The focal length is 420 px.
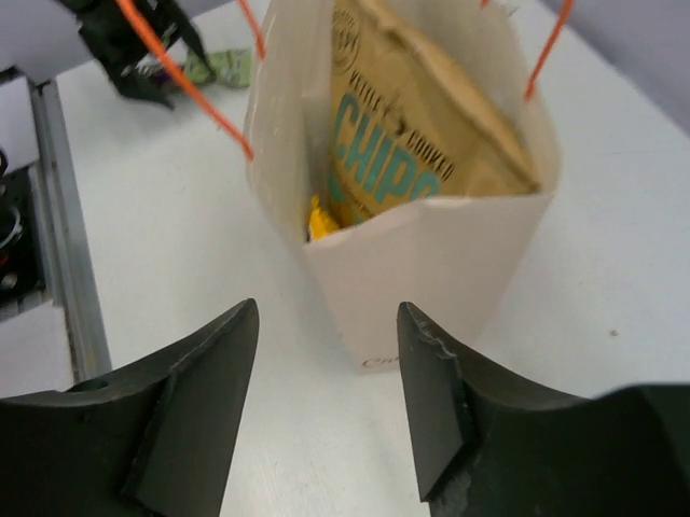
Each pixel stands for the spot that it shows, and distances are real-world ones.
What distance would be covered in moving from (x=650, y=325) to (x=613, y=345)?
0.04 m

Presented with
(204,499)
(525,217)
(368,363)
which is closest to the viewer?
(204,499)

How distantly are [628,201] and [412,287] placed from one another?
1.171ft

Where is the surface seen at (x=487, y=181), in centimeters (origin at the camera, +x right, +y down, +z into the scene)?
(7.3, -4.3, 21.7)

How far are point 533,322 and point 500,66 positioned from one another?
0.902ft

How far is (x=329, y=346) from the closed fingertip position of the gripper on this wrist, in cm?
29.2

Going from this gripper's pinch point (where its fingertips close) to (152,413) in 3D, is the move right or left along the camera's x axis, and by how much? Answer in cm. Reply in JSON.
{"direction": "left", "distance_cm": 2.6}

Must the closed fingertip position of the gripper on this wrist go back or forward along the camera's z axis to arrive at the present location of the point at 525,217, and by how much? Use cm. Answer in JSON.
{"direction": "forward", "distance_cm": 4.8}

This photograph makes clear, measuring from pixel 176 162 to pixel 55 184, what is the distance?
180 millimetres

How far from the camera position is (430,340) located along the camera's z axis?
104mm

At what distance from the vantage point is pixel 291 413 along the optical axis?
0.41m

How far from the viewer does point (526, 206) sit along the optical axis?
0.19 metres

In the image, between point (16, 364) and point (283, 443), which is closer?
point (283, 443)

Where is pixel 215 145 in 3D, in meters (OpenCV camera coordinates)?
(-0.175, -0.160, 0.565)

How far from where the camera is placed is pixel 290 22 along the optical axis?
291 millimetres

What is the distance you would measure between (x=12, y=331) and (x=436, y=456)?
57.2 cm

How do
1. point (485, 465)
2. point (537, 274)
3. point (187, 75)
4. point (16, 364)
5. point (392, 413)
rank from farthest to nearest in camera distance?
point (187, 75) > point (16, 364) > point (537, 274) > point (392, 413) > point (485, 465)

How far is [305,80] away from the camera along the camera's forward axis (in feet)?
1.03

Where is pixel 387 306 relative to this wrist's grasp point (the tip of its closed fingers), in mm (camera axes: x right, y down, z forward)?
(32, 9, 108)

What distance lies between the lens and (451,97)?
0.22 metres

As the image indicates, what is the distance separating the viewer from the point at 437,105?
0.778 ft

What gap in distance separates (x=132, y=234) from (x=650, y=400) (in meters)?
0.57

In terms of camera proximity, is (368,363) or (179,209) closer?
(368,363)

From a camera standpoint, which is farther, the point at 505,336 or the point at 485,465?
the point at 505,336

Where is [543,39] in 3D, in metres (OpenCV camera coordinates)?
(0.271, -0.308, 0.569)

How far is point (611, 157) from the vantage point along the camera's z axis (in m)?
0.48

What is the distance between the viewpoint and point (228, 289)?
1.559ft
